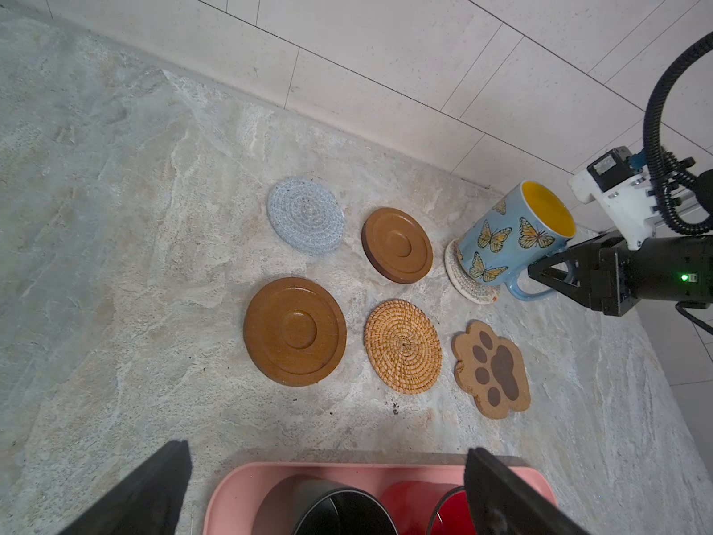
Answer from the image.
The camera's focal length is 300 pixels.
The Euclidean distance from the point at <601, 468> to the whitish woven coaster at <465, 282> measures 29.4 centimeters.
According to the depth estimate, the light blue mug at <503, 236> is 39.9 centimeters from the camera.
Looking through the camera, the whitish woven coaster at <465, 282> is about 46.0 centimeters away.
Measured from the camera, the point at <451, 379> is 38.1 centimeters away.
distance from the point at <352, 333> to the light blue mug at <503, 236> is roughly 22.3 centimeters
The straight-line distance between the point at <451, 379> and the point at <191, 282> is 32.1 centimeters.
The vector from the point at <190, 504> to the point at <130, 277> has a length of 19.2 centimeters.
